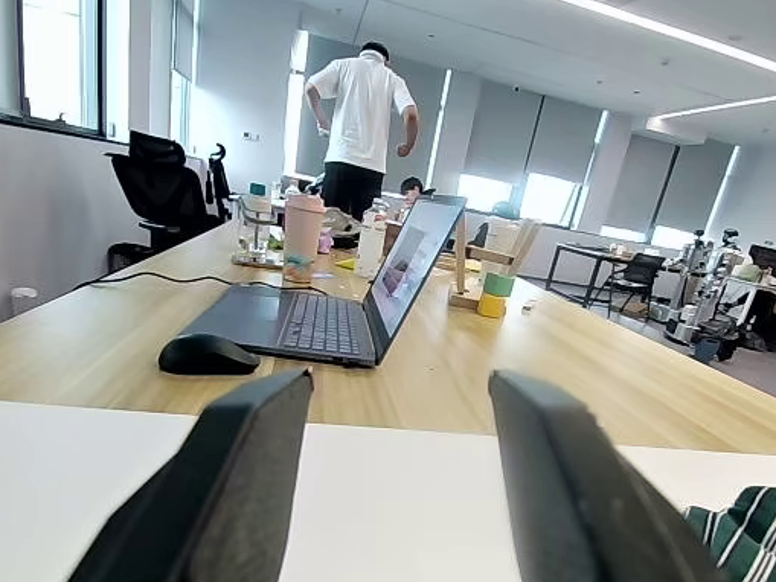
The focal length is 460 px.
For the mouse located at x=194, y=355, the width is 0.040 m.
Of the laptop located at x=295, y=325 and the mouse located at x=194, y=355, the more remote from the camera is the laptop.
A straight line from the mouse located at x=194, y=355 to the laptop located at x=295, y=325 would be 0.184 m long.
